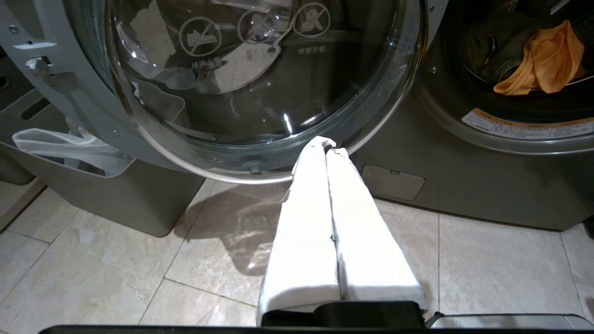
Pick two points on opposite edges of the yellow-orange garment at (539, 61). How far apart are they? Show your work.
Actual size: about 10.9 cm
Opposite edges: (523, 50), (567, 82)
Apparent size = sqrt((567 - 523)^2 + (82 - 50)^2) = 54 px
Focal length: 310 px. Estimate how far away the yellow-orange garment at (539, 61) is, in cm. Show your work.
Distance from the camera = focal length * actual size / apparent size = 310 * 10.9 / 54 = 62.6 cm
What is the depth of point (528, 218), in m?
0.82
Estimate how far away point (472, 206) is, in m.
0.83
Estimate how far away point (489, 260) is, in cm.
80.5
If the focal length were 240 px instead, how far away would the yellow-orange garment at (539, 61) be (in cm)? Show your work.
Distance from the camera = focal length * actual size / apparent size = 240 * 10.9 / 54 = 48.4 cm
